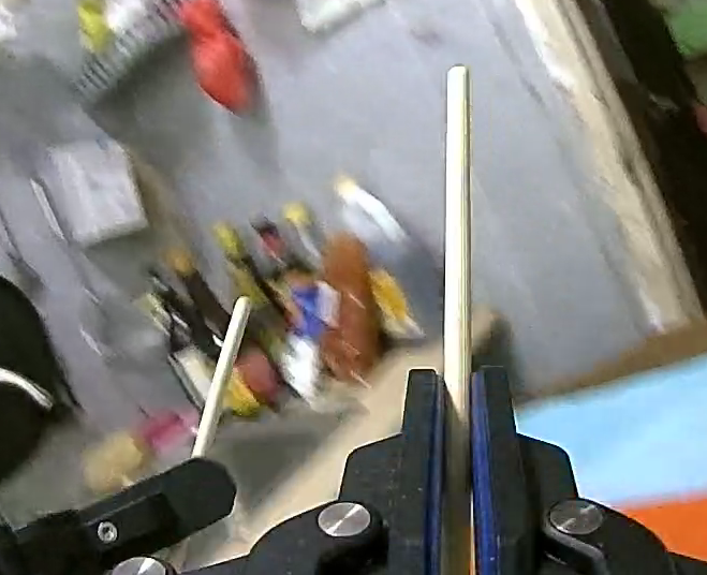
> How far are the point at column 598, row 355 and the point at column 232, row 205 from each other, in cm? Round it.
About 65 centimeters apart.
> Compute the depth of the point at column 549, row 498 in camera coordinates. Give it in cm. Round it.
Roughly 9 centimeters from the viewpoint.
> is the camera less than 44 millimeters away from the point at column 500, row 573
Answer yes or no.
no
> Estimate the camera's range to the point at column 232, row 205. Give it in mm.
Depth: 1130 millimeters.
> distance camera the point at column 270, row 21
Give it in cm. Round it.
Approximately 93 centimeters.
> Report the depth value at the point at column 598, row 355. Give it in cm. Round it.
Approximately 88 centimeters.
